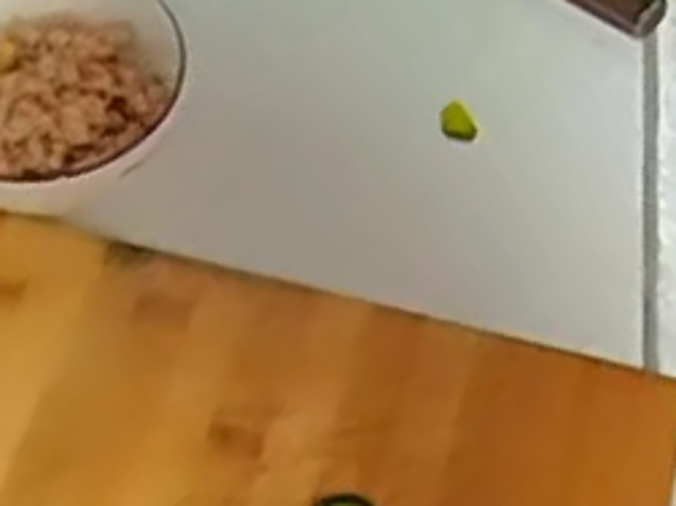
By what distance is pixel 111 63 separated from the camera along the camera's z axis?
65.2cm

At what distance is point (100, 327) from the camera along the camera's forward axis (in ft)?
2.01

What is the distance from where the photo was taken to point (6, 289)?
622mm

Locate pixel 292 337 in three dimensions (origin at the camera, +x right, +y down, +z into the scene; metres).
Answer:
(-0.017, 0.033, 0.613)

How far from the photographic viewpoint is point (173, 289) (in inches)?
24.55

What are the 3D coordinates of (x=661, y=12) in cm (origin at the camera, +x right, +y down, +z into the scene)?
(15.2, -11.3, 71.3)

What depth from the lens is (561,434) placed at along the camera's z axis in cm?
59.5

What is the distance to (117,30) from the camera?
2.194 feet

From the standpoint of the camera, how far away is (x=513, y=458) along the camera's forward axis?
1.918 ft

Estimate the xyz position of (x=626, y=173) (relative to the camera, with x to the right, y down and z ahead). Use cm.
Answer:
(13.0, -3.6, 68.8)

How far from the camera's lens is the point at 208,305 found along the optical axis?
0.62 metres

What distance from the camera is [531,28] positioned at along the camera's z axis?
28.65 inches
